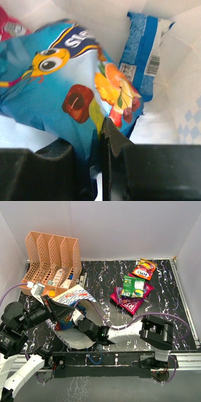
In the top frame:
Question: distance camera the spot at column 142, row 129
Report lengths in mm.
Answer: About 245 mm from the camera.

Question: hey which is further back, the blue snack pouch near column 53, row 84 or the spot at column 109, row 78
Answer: Farther: the spot at column 109, row 78

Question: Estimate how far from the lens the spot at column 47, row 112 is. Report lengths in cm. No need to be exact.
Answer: That's 11 cm.

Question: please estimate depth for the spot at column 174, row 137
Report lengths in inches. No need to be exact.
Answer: About 10 in from the camera.

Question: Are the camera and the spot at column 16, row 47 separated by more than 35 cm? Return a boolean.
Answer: false

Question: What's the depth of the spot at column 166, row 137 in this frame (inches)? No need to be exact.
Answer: 10 in, roughly.

